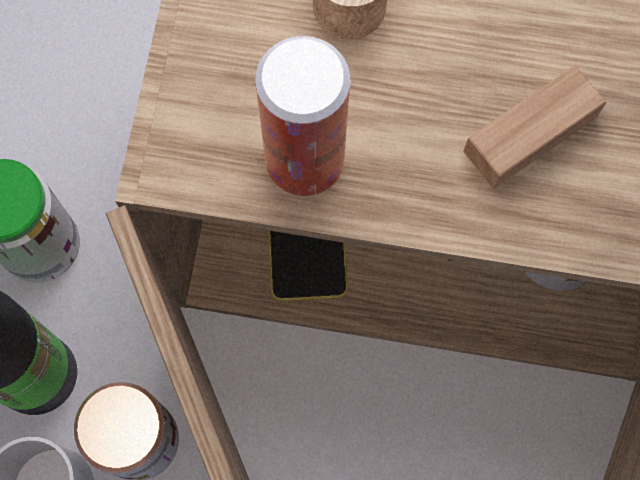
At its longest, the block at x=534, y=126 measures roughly 94 mm.
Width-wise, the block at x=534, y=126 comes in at 37 mm.
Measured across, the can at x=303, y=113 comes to 50 mm.
